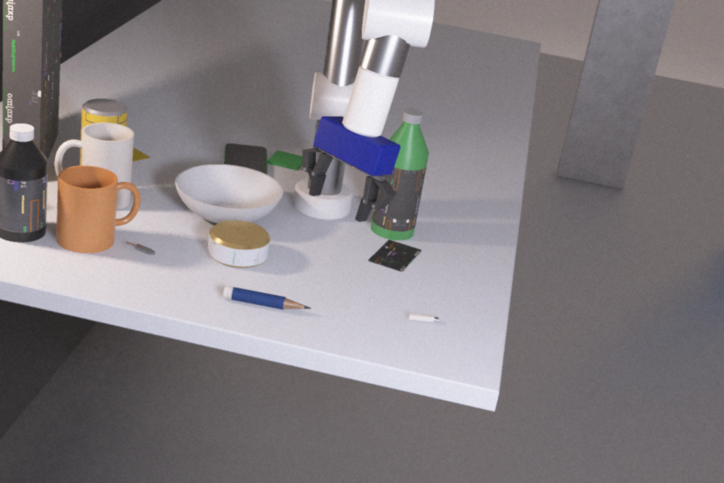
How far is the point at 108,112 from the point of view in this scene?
1.62m

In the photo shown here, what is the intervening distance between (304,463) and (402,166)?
106.3 centimetres

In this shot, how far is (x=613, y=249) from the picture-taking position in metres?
3.75

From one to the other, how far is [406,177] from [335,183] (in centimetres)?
12.4

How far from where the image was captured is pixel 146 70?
218.5 centimetres

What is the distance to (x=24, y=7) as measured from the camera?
1.53 m

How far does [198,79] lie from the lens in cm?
218.3

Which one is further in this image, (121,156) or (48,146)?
(48,146)

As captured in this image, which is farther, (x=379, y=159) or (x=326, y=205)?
(x=326, y=205)

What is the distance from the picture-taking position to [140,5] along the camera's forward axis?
2.67 m

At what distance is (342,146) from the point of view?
134.0cm

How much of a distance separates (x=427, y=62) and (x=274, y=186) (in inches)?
37.91

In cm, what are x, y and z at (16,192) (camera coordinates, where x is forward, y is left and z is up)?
(144.6, 45.5, 6.4)

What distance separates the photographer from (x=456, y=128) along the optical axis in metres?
2.15

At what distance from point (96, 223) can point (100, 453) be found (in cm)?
106.1

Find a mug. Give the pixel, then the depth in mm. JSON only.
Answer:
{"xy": [90, 208], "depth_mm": 1452}

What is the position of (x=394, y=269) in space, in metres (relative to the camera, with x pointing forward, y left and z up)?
(1.571, -0.047, -0.040)

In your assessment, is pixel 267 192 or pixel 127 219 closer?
pixel 127 219

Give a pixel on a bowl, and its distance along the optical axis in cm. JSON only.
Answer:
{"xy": [228, 192], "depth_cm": 169.4}
